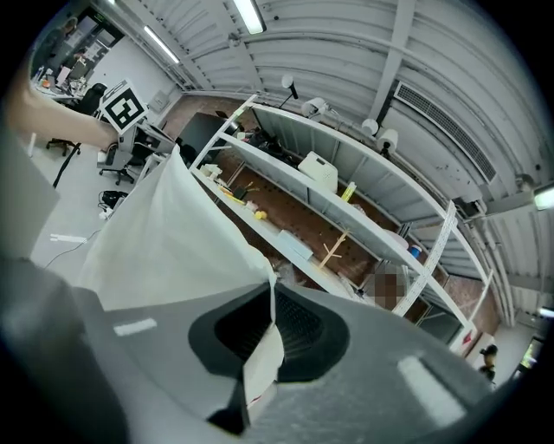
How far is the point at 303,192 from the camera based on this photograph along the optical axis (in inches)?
42.45

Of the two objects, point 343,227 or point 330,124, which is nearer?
point 343,227

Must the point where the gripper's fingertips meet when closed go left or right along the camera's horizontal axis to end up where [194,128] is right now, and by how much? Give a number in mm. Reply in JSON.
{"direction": "left", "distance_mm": 1141}

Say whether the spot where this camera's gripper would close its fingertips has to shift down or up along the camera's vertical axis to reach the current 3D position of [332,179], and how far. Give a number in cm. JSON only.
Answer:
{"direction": "up", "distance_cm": 30.9}

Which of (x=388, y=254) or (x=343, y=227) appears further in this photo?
(x=343, y=227)

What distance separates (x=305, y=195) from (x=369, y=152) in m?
0.583

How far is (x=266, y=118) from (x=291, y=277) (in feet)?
4.837

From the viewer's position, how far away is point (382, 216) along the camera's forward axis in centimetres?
114.1

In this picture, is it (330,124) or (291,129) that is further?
(330,124)

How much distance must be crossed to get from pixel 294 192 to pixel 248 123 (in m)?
1.456

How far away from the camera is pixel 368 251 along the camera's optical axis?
112.4 centimetres

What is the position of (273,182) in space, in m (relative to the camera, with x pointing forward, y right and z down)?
(1.472, -0.011, -0.425)

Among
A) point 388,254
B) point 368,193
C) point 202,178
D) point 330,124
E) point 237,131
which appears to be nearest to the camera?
point 388,254

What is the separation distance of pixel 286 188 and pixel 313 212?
385 millimetres

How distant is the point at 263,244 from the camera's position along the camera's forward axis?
4.780ft

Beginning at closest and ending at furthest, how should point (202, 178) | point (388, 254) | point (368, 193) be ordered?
point (388, 254) → point (202, 178) → point (368, 193)

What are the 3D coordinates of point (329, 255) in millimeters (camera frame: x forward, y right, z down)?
(779, 352, 228)

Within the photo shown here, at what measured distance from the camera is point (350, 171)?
103.7cm

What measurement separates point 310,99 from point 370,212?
1861 mm

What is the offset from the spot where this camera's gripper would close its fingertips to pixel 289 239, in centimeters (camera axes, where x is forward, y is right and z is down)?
(69.1, 10.3, 7.3)

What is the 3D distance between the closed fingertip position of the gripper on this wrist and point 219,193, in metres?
0.939

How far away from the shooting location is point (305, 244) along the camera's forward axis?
133.8cm

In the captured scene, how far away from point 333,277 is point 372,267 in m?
0.598

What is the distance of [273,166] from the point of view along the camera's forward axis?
2.808ft

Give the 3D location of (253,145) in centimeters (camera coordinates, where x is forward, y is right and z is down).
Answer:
(105.8, -18.4, -65.6)

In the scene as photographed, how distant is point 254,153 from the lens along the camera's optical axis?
897 mm

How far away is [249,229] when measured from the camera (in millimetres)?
1529
